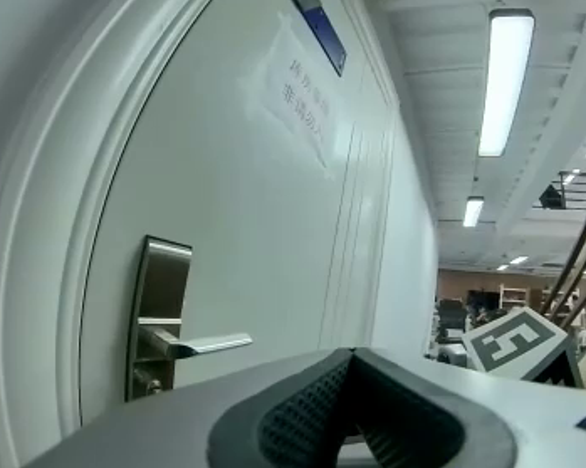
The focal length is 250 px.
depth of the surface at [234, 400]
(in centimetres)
Its depth is about 7.3 centimetres.
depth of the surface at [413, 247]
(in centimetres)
Its depth is about 187.2 centimetres.
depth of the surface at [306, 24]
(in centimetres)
Its depth is about 52.7 centimetres.
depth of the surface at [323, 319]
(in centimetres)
Its depth is about 70.4 centimetres.
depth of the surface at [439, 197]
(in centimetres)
Its depth is about 297.8 centimetres.
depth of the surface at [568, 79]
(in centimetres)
Its depth is about 84.2 centimetres.
